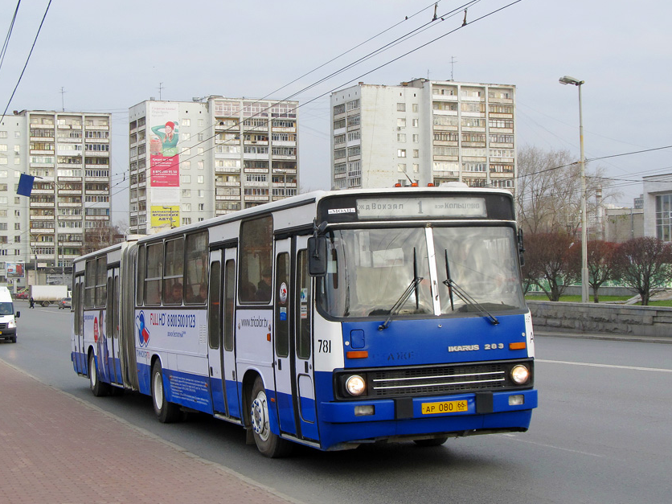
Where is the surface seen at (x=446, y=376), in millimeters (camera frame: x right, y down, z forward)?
(1032, 1164, 8321)

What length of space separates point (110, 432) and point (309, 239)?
5.21 meters

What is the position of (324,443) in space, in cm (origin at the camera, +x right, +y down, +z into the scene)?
(-11, 177, 823)

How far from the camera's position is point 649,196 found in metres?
72.7

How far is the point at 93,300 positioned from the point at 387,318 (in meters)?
11.4

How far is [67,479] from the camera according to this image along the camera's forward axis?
8.35 metres

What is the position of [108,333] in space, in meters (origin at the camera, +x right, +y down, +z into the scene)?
(-4.31, 1.54, 16.72)

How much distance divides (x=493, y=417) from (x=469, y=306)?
1.07m

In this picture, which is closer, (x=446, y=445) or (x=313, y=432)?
(x=313, y=432)

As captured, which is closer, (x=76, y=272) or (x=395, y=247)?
(x=395, y=247)

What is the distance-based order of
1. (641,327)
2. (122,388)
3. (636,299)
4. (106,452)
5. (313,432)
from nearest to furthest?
1. (313,432)
2. (106,452)
3. (122,388)
4. (641,327)
5. (636,299)

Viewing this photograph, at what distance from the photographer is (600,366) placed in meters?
18.8

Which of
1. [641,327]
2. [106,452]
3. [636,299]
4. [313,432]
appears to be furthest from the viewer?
[636,299]

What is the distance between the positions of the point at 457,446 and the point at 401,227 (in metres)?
3.03

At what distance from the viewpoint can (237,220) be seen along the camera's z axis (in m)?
10.6

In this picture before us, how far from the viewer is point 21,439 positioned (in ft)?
36.4

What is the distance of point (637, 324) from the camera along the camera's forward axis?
28.1 metres

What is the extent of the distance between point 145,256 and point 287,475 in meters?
6.54

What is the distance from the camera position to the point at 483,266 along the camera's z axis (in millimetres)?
8679

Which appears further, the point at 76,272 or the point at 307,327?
the point at 76,272

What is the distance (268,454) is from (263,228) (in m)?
2.49

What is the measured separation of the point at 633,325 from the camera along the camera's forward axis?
1114 inches

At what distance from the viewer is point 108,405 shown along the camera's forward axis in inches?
635
